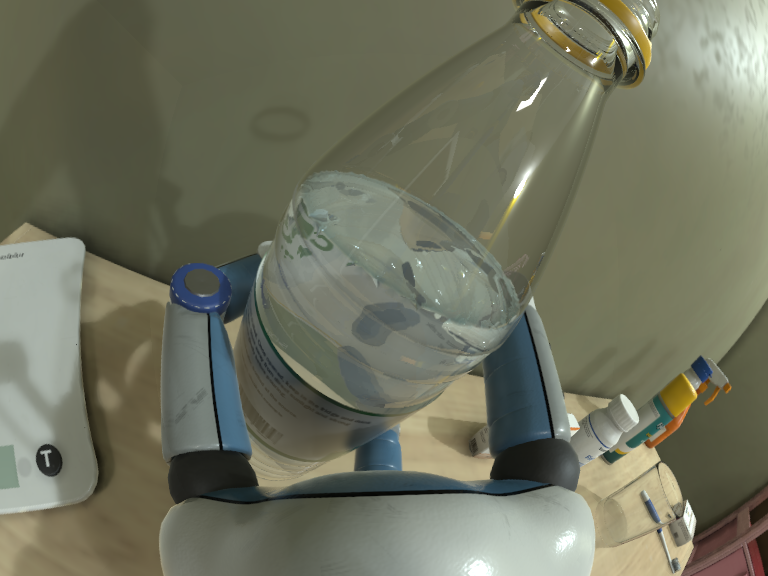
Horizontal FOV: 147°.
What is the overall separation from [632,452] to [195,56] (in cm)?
75.8

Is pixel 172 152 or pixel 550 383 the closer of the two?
pixel 550 383

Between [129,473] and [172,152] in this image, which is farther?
[172,152]

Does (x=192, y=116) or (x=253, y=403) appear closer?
(x=253, y=403)

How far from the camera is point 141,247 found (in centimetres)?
19.1

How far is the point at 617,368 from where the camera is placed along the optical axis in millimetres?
392

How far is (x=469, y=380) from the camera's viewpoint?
0.314 metres

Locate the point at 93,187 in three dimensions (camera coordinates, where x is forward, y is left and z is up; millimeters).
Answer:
(150, 236, 82)

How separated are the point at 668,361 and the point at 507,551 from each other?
0.764m

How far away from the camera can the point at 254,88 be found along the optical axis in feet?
0.458

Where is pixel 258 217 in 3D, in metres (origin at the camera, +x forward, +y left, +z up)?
(0.192, 0.088, 0.049)

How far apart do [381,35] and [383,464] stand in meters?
0.214

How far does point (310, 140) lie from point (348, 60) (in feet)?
0.181

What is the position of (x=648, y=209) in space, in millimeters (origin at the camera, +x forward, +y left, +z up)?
(210, -267, 79)

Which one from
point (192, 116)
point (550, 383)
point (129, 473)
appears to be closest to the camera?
point (550, 383)

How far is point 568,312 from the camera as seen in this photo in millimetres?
284

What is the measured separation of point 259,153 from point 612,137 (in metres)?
0.265

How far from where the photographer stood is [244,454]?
0.052 metres

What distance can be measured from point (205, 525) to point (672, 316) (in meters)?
0.592

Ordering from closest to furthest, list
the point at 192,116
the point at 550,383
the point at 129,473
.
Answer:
the point at 550,383, the point at 129,473, the point at 192,116

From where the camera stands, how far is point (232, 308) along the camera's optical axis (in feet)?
0.255

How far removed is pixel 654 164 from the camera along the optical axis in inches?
7.12

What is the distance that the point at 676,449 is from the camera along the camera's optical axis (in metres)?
0.665
